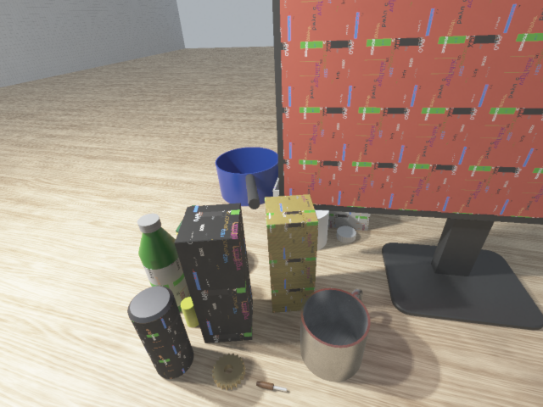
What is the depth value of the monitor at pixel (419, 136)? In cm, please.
38.2 centimeters
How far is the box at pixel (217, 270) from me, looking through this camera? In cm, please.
35.3 centimeters
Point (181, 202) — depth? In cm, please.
77.6 centimeters
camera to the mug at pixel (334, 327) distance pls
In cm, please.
44.4 centimeters
